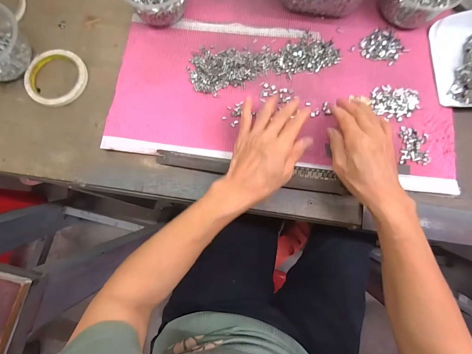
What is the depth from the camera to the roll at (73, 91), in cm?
42.9
